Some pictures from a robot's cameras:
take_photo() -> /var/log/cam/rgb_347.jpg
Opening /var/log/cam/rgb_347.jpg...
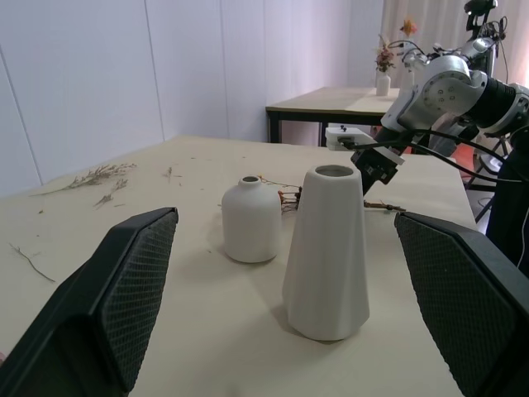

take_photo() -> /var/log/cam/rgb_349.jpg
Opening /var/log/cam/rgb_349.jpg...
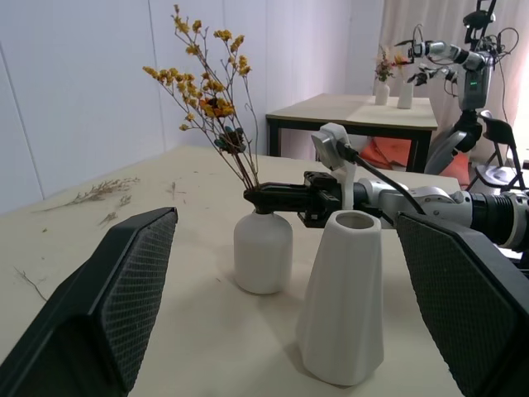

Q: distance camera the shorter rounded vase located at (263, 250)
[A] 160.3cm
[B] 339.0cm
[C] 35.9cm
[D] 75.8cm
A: C
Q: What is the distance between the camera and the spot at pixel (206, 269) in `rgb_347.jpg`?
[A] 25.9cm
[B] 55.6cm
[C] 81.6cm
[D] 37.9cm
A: D
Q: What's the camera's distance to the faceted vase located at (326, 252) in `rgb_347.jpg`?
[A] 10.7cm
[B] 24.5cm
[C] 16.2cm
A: B
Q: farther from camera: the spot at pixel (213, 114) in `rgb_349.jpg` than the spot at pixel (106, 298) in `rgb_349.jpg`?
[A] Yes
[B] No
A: A
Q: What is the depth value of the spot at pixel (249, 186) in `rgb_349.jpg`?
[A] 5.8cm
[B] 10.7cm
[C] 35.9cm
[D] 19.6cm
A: C
